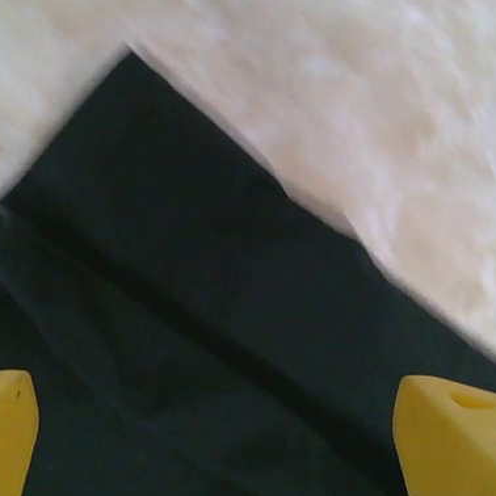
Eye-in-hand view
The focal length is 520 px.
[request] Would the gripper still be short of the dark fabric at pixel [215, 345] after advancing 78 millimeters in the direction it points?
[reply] Yes
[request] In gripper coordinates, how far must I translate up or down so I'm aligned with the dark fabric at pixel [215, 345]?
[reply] 79 millimeters down
